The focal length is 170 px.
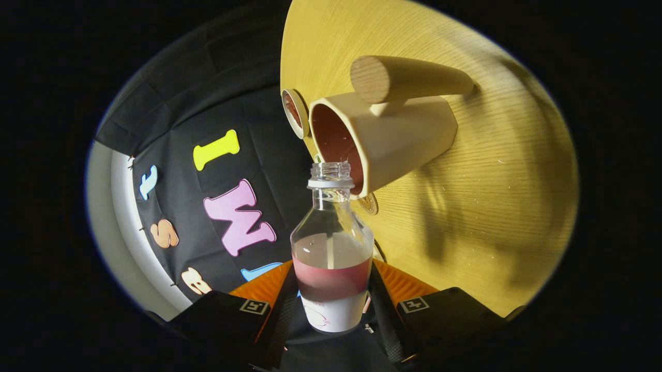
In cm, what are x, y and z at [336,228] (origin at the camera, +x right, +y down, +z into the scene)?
(0.0, 2.6, 10.7)

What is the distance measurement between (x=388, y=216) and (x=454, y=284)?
9.76 inches

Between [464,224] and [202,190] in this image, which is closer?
[464,224]

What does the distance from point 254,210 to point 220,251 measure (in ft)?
1.09

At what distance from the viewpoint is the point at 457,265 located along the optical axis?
0.22m

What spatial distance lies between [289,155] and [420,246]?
0.72 m

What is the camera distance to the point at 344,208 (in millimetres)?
114

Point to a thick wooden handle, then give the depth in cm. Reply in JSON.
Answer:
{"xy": [405, 77], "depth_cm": 5.3}

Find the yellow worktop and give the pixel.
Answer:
(491, 207)

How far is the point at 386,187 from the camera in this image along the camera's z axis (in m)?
0.34

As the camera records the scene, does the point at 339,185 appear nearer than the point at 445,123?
Yes

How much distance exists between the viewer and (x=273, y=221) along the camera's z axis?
2.454 feet

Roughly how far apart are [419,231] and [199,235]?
98.8cm

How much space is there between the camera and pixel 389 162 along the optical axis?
12.1 centimetres

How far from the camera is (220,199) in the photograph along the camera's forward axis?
712mm

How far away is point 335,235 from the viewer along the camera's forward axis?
10.5 centimetres

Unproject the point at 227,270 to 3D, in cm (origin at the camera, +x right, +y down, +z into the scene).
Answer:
(-57.5, 47.6, 67.1)

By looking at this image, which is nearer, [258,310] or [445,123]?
[258,310]

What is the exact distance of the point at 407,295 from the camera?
8.2 cm
